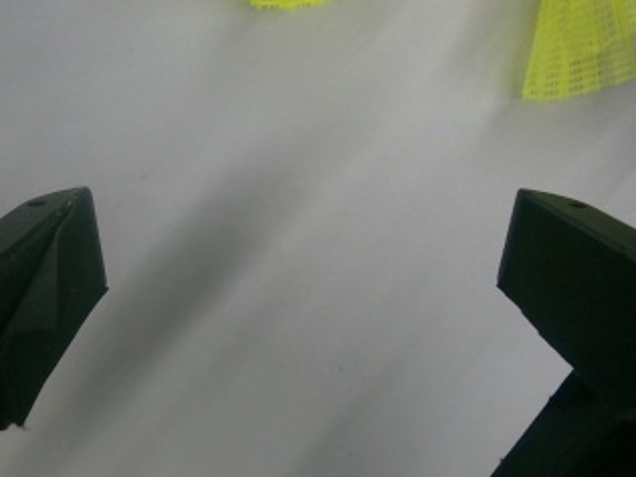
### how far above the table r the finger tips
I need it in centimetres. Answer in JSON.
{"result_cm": 4.8}

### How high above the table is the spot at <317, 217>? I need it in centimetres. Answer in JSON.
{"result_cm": 0.0}

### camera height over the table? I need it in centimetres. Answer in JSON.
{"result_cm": 14.9}

